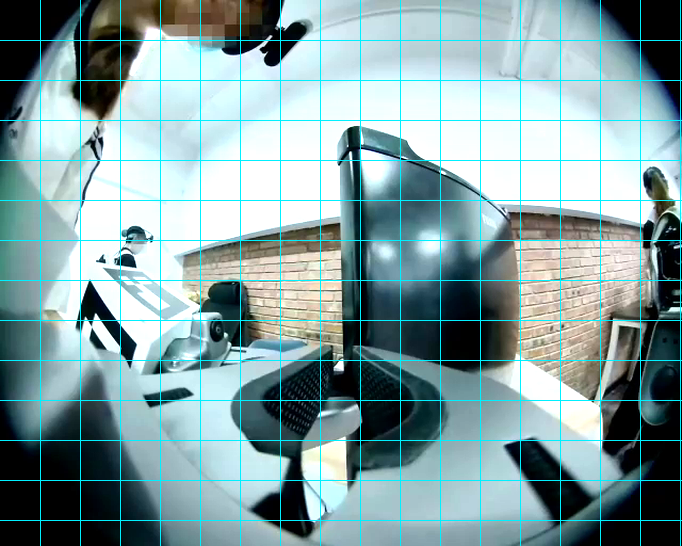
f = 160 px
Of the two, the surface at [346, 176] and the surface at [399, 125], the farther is the surface at [399, 125].
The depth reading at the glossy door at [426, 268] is 13.2 cm.
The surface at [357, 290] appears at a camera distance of 11.8 cm.
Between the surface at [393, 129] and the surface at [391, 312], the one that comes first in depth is the surface at [391, 312].
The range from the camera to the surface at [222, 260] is 129.3 cm.
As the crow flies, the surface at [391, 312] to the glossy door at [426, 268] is 5.1 cm.
